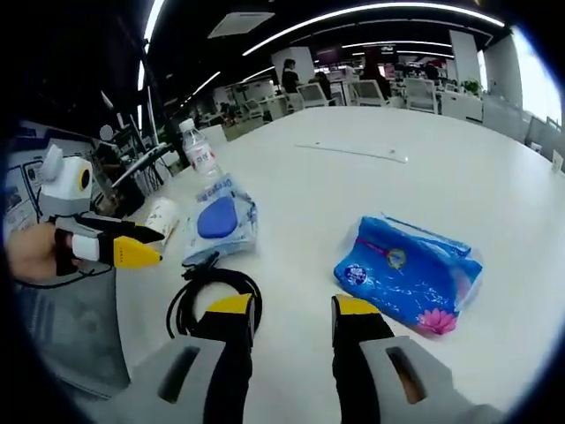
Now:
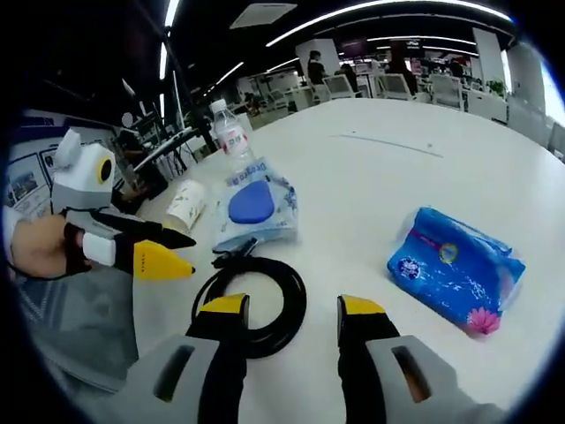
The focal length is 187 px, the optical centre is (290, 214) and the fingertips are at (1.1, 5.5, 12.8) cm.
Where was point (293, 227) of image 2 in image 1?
[251, 240]
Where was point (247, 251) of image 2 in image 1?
[211, 263]
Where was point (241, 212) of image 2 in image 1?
[208, 227]
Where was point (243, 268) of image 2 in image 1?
[209, 279]
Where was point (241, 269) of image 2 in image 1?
[207, 280]
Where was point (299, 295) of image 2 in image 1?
[258, 302]
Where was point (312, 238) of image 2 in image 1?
[271, 250]
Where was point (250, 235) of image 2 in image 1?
[213, 249]
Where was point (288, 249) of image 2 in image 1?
[247, 260]
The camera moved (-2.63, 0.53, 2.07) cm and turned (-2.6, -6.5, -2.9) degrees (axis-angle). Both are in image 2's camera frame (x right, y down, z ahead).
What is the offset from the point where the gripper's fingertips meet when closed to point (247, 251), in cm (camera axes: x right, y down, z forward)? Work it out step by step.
In image 1: (211, 263)
Lens distortion: too large to triangulate
Estimated depth: about 19.6 cm
Right of the camera = (x - centre x) * depth / focal length = (247 - 290) * 19.6 / 187 = -4.5 cm
Down from the camera = (y - centre y) * depth / focal length = (251 - 214) * 19.6 / 187 = 3.9 cm
Offset = (right, down, depth) - fingertips = (-4.5, 3.9, 19.6) - (1.1, 5.5, 12.8) = (-5.6, -1.6, 6.8) cm
Between the fingers? no
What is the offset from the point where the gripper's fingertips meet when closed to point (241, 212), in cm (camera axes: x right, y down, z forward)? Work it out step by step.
In image 1: (208, 227)
Lens distortion: small
Without the rotation = (208, 227) rotated by (2.6, 6.5, 2.9) degrees = (232, 215)
Disparity in x = 232 - 241 = -9 px, too small to triangulate
Estimated depth: about 26.8 cm
Right of the camera: about -7.2 cm
Down from the camera: about -0.4 cm
Offset = (right, down, depth) - fingertips = (-7.2, -0.4, 26.8) - (1.1, 5.5, 12.8) = (-8.3, -5.9, 14.0) cm
Between the fingers? no
